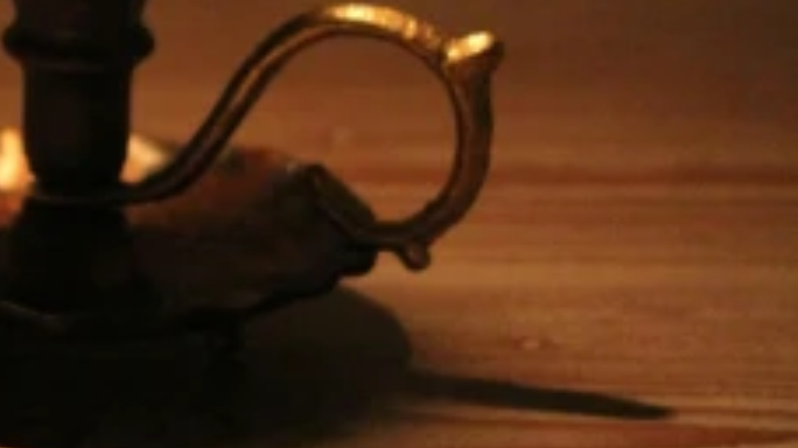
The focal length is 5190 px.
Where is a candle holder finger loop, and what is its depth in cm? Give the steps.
Pixel: (372, 26)
Opposite edges: (33, 187), (491, 103)
Size in pixels = sqrt((491 - 33)^2 + (187 - 103)^2) = 466 px
True size: about 8.5 cm
Depth = focal length * true size / size in pixels = 5190 * 8.5 / 466 = 94.7 cm
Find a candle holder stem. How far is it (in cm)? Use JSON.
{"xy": [75, 103], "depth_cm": 96.7}
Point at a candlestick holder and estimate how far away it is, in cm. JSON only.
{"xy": [117, 183], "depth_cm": 97.0}
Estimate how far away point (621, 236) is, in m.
1.070
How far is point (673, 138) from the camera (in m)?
1.139
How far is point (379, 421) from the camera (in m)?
0.955
